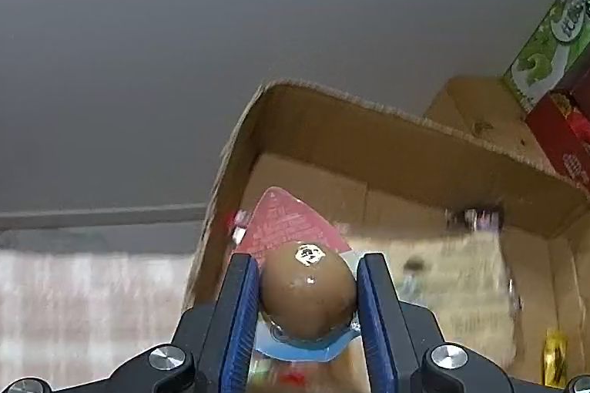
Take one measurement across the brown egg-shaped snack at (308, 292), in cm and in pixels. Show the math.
True span: about 2.5 cm
Edges: (308, 242), (308, 340)
Span in pixels = 340 - 242 = 98 px
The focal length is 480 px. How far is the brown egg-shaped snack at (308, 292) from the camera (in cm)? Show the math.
Distance from the camera = focal length * true span / span in pixels = 480 * 2.5 / 98 = 12.2 cm
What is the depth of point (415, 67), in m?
0.835
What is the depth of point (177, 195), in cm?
94.5
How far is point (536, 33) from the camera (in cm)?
84.1
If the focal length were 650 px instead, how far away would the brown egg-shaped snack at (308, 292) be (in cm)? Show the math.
Distance from the camera = focal length * true span / span in pixels = 650 * 2.5 / 98 = 16.6 cm
